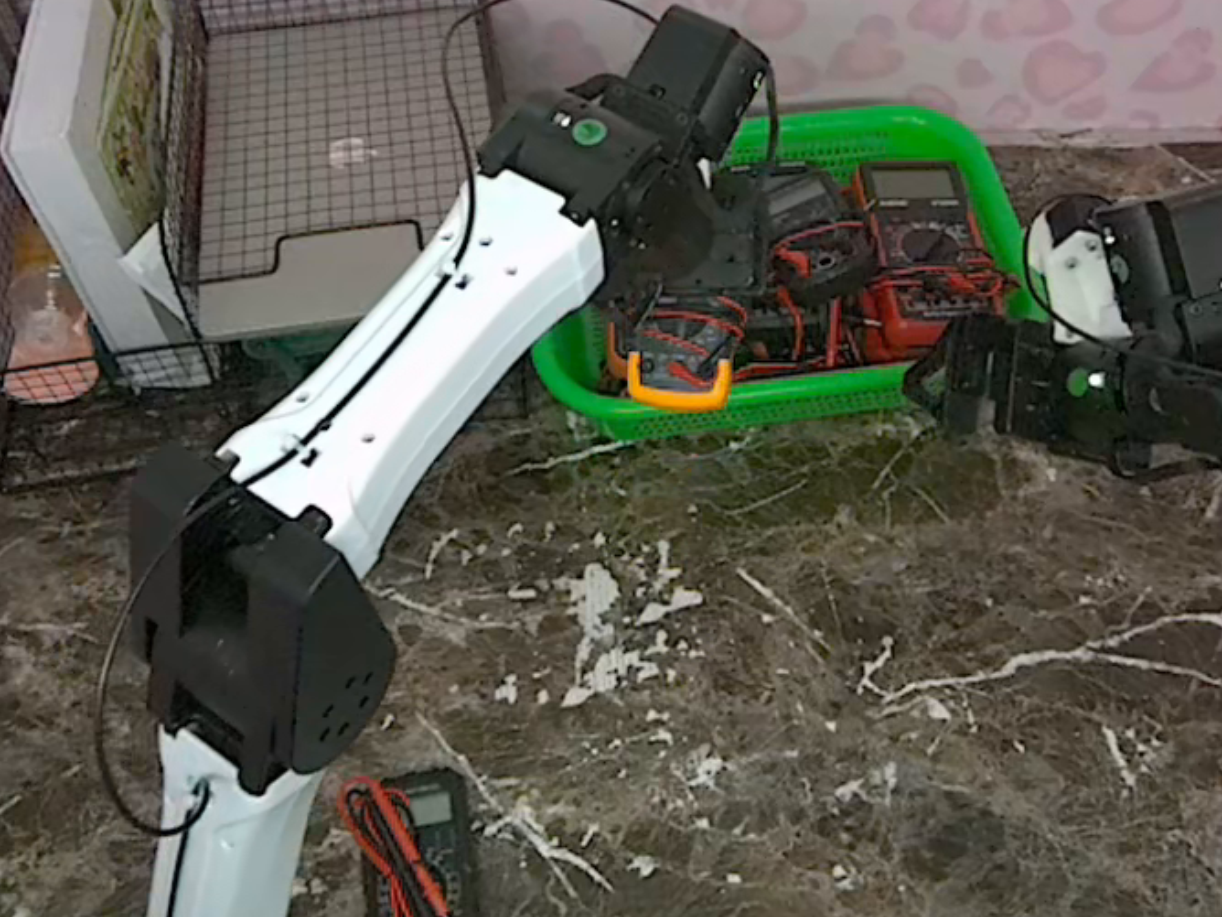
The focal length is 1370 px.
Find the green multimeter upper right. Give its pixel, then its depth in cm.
(822, 248), 97.7 cm
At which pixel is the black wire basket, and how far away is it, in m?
(136, 158), 0.976 m
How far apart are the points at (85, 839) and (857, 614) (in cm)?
51.9
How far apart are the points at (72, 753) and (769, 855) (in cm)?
45.6
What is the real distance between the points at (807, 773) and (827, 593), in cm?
12.5
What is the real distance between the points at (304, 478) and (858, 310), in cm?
60.4
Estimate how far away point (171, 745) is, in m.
0.574
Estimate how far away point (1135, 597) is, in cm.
95.1
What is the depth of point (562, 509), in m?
1.008
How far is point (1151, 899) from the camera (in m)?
0.827
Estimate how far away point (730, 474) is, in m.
1.021
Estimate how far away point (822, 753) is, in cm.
88.7
